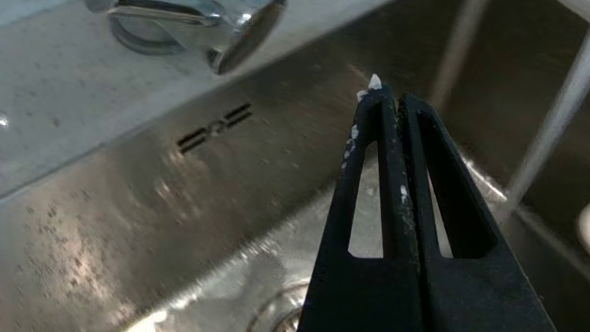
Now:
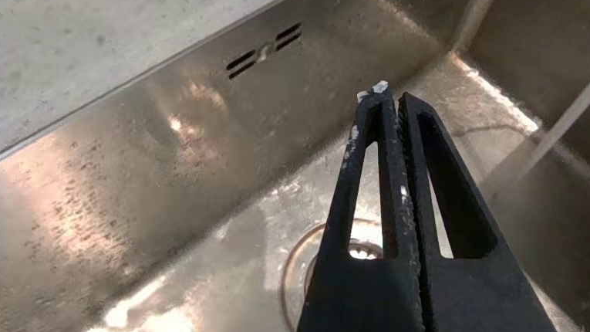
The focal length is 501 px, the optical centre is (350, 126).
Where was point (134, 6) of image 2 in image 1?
[90, 93]
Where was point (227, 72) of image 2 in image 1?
[179, 148]
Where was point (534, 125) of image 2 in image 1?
[501, 194]
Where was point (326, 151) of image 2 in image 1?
[294, 217]
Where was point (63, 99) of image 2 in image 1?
[18, 173]
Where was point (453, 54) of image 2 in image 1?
hidden
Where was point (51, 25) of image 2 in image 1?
[17, 109]
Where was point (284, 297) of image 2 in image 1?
out of view
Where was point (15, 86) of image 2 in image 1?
out of view
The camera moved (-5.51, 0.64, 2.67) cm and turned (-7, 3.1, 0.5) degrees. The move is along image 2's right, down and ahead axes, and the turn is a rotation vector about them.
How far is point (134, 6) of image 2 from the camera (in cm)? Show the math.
Same point in image 1: (90, 93)
Lens distortion: small
Corrected for the turn = (90, 93) rotated by (7, -3.1, -0.5) degrees = (49, 31)
Parallax in x = 49 − 134 = -85 px
Pixels from centre = 49 − 350 = -301 px
Depth = (focal length × move right − pixels from centre × move ahead) ÷ parallax = (501 × (-5.51) − (-301) × 2.67) ÷ (-85) = (-2760.51 − (-803.67)) ÷ (-85) = -1956.84 ÷ (-85) = 23.0 cm
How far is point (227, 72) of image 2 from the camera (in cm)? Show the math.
Same point in image 1: (179, 148)
Lens distortion: small
Corrected for the turn = (179, 148) rotated by (7, -3.1, -0.5) degrees = (148, 88)
Parallax in x = 148 − 227 = -79 px
Pixels from centre = 148 − 350 = -202 px
Depth = (focal length × move right − pixels from centre × move ahead) ÷ parallax = (501 × (-5.51) − (-202) × 2.67) ÷ (-79) = (-2760.51 − (-539.34)) ÷ (-79) = -2221.17 ÷ (-79) = 28.1 cm
